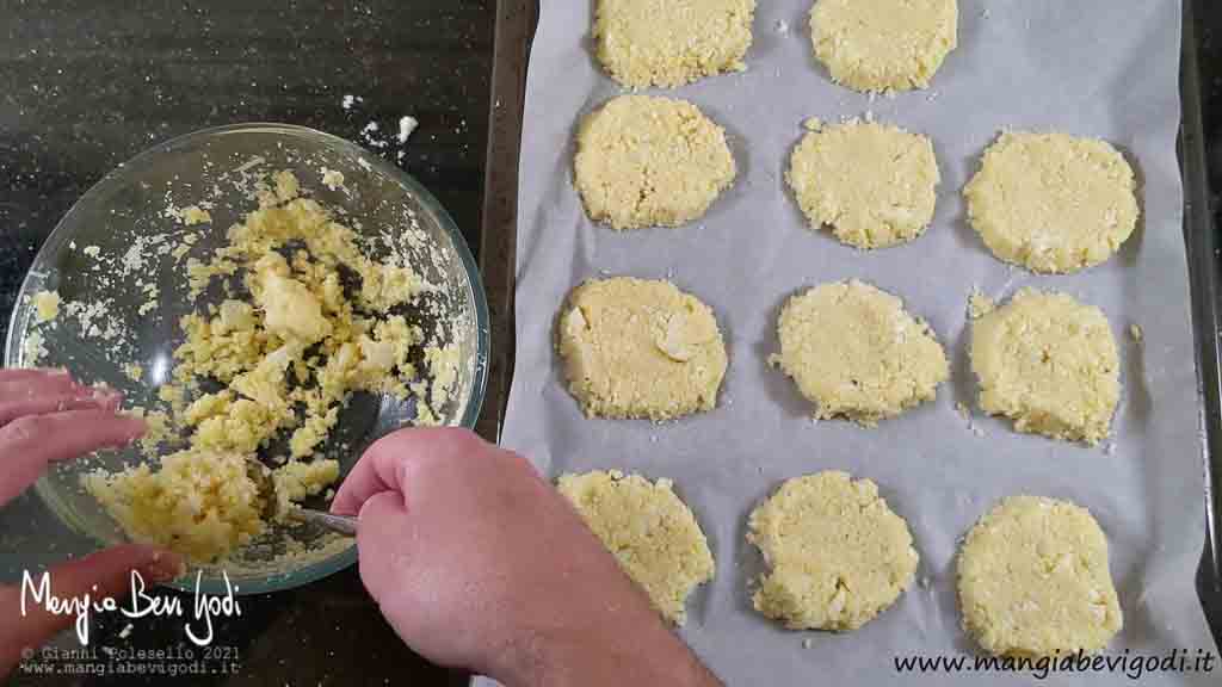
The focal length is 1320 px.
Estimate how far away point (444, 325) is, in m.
0.62
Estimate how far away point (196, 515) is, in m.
0.58
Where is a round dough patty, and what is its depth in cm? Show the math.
Location: (1053, 200)
Opposite edges: (963, 193), (1136, 208)
Size in the image = sqrt((1136 - 963)**2 + (208 - 193)**2) = 174 px
Actual size ~ 8.5 cm
Depth = focal length * actual size / size in the image = 1320 * 8.5 / 174 = 64.5 cm
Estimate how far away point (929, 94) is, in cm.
66.6
